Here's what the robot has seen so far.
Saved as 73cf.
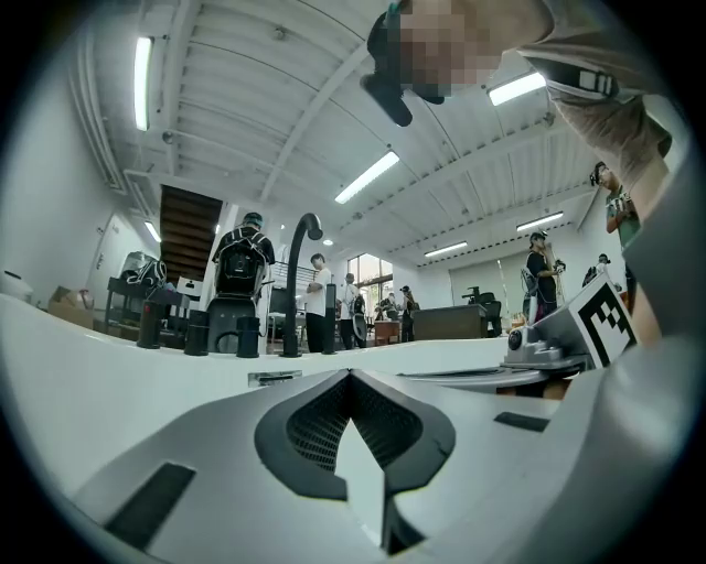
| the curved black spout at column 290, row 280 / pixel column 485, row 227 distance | 14 ft. |
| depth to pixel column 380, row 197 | 9 ft. |
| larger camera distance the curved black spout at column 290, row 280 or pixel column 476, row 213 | Pixel column 476, row 213. |
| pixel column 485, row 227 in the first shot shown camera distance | 10 ft. |
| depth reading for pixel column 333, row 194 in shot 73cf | 9 ft. |
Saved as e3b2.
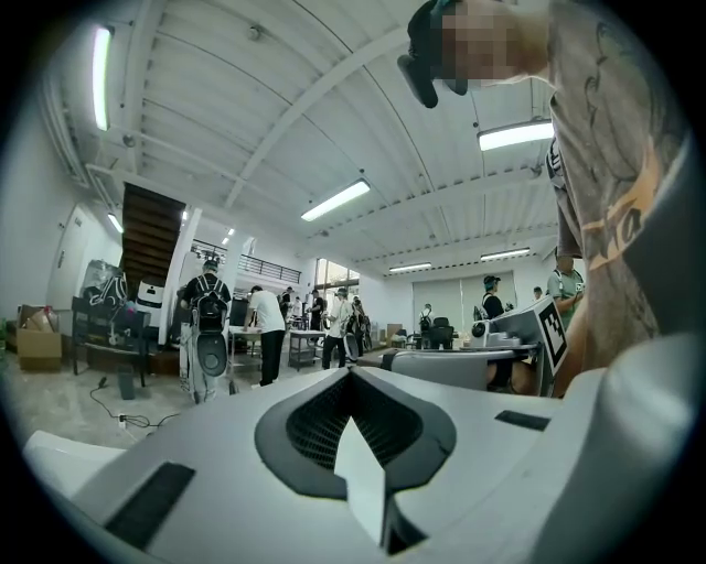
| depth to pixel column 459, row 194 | 6 ft. |
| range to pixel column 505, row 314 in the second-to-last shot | 12 ft. |
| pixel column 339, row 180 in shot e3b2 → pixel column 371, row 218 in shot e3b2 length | 3 ft. |
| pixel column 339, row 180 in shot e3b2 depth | 7 ft. |
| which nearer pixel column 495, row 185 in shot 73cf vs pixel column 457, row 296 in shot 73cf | Pixel column 495, row 185 in shot 73cf. |
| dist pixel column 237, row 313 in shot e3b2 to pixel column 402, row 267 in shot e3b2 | 14 ft. |
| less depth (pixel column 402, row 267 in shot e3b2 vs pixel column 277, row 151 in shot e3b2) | Pixel column 277, row 151 in shot e3b2. |
